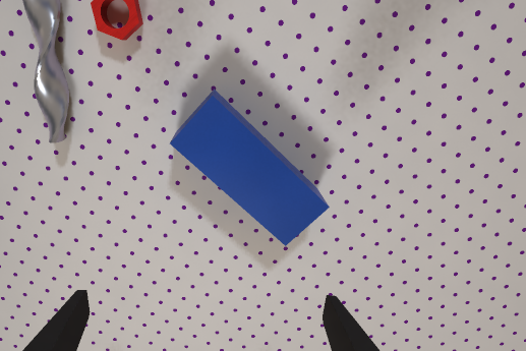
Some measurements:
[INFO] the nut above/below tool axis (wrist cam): 7.9 centimeters up
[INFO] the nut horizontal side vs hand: Left
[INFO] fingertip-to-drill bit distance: 11.6 centimeters
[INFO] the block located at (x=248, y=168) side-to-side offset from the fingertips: 1.6 centimeters to the right
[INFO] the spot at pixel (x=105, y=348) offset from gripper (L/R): 5.8 centimeters to the left
